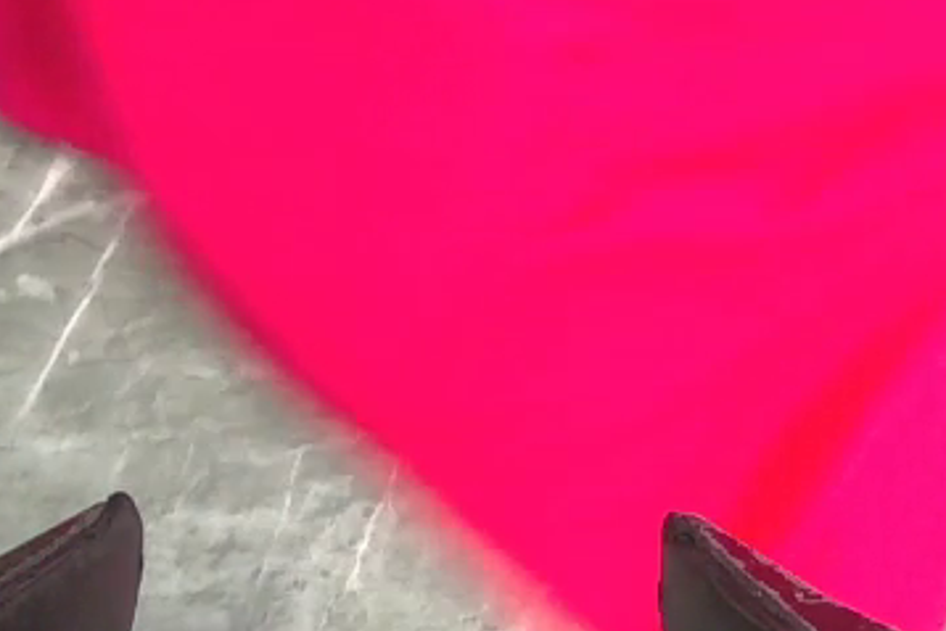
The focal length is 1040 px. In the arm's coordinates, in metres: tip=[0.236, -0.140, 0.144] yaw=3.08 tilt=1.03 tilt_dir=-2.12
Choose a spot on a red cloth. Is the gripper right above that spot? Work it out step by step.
Red cloth: at (648, 130)
Going straight down, the gripper lands at: (82, 466)
Gap right in the image ≈ 0.166 m
Gap up in the image ≈ 0.101 m
Image right, in the arm's axes = (cos(yaw), sin(yaw)) = (cos(3.08), sin(3.08)) = (-0.998, 0.062)
Image up, in the arm's axes = (-sin(yaw), cos(yaw)) = (-0.062, -0.998)
Move = gap right · image right + gap up · image up = 0.166 · (-0.998, 0.062) + 0.101 · (-0.062, -0.998) = (-0.172, -0.091) m
Goal = tip + move = (0.236, -0.140) + (-0.172, -0.091) = (0.064, -0.231) m
Length of the move = √((-0.172)² + (-0.091)²) = 0.195 m
Lined up (within 0.02 m)? 0.195 ≥ 0.02, so no
